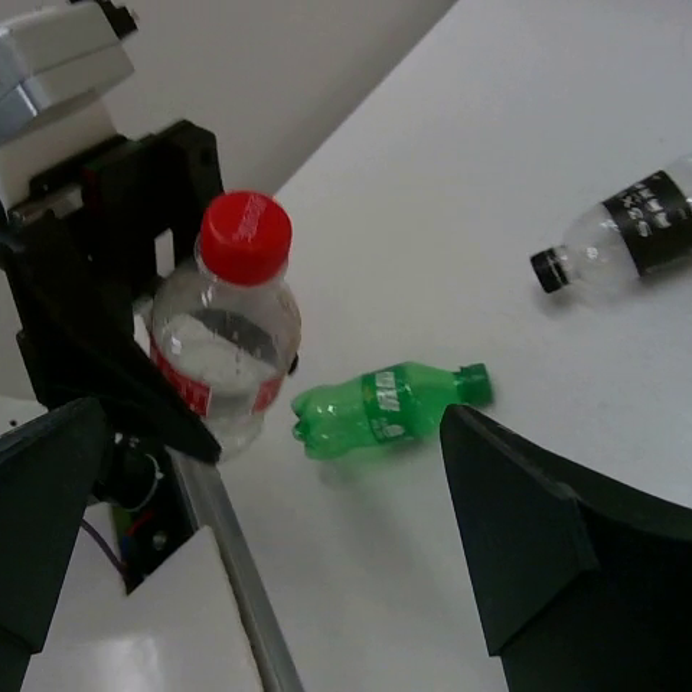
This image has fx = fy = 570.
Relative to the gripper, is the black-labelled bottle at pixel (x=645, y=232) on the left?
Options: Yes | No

No

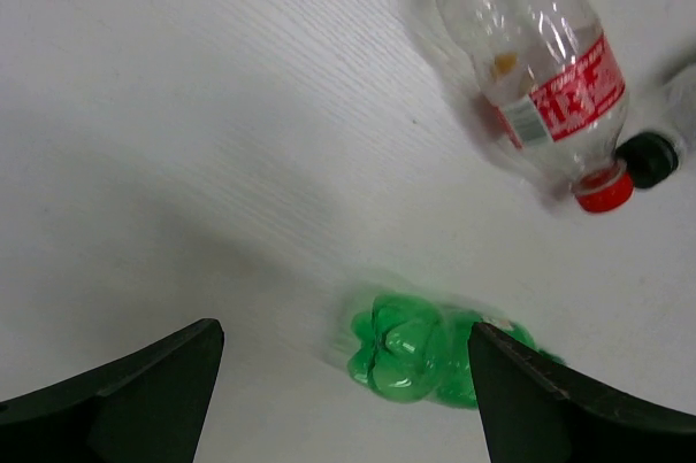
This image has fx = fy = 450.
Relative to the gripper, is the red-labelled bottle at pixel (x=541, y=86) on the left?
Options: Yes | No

No

